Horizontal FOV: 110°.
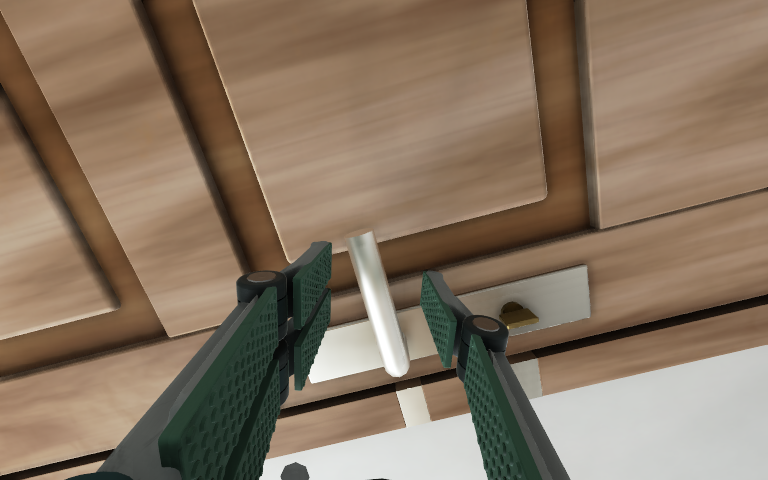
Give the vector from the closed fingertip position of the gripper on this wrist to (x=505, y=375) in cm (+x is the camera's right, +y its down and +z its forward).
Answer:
(5.0, 1.3, -7.1)

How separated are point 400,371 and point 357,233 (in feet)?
0.393

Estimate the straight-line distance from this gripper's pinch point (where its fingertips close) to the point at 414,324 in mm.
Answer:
116

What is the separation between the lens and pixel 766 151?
24.3cm

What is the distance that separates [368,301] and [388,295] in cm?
1.6

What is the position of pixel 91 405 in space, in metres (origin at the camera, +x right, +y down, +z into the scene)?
(-0.315, 0.178, 0.291)

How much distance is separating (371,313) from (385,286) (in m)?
0.024

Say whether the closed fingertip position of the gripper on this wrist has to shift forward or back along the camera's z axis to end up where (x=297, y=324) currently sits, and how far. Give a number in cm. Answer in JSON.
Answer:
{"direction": "back", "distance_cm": 4.6}

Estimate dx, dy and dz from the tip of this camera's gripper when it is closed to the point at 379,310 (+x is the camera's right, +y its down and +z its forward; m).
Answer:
(0.002, 0.016, 0.035)

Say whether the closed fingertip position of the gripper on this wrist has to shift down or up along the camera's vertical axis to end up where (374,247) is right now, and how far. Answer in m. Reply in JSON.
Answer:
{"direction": "up", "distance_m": 0.032}

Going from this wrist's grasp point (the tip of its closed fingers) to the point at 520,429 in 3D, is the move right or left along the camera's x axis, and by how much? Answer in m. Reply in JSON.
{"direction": "right", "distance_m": 0.042}

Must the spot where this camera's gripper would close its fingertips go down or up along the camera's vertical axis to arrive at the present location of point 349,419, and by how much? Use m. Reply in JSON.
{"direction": "down", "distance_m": 0.158}

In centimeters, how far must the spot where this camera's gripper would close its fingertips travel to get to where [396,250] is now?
10.4

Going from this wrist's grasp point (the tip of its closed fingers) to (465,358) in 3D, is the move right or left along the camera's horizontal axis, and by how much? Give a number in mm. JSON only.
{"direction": "right", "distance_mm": 42}

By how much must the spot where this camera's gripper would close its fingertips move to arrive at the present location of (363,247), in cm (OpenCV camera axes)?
(-1.0, -3.2, 2.3)

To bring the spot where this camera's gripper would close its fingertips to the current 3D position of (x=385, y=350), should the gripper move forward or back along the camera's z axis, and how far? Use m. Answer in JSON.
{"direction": "forward", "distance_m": 0.044}

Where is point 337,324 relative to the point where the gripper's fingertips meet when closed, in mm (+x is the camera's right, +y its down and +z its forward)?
(-42, 48, 102)

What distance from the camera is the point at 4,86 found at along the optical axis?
0.228 meters

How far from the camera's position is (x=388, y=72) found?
0.225m

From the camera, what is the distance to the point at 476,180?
0.248 m
